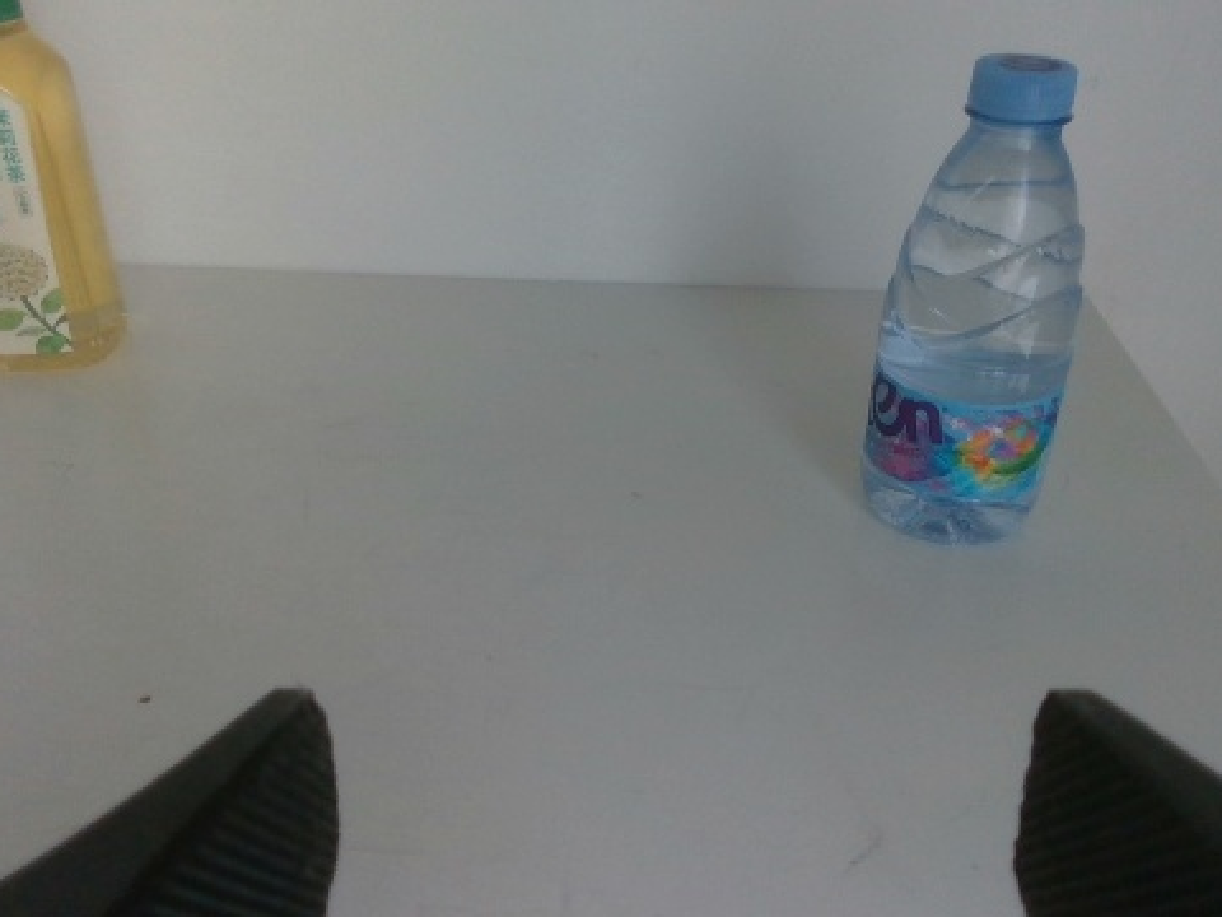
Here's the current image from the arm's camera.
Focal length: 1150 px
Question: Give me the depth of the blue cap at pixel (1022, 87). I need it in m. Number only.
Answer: 0.346

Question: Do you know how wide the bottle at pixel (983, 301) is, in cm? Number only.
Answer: 6.2

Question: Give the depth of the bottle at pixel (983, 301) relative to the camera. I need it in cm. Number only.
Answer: 38.1

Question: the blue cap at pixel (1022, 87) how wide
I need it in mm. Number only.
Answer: 30

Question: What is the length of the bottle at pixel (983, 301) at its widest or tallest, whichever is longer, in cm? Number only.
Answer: 16.9

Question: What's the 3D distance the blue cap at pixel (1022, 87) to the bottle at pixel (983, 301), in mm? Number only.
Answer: 69

